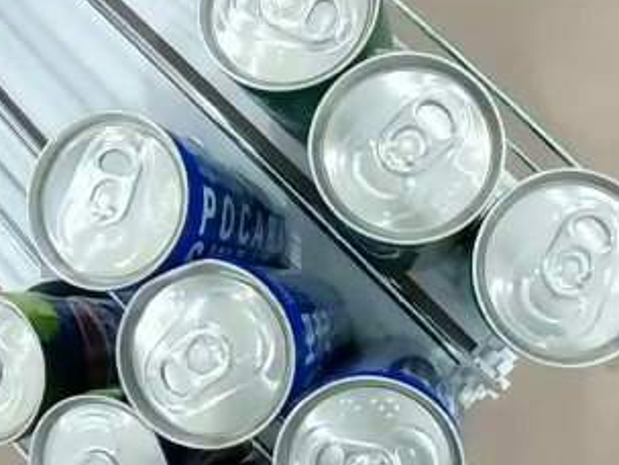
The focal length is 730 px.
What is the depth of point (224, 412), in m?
0.197
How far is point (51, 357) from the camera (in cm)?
22.9
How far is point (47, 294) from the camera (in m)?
0.259
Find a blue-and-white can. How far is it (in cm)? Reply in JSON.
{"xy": [127, 204], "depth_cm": 20.0}
